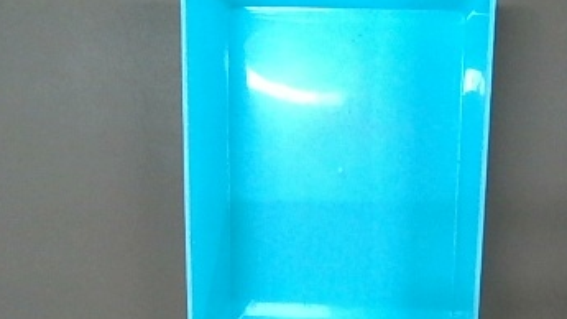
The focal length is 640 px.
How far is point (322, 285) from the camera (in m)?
0.629
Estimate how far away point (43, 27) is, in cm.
58.9
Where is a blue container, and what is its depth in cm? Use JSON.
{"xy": [339, 86], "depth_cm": 59.6}
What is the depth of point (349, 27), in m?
0.586
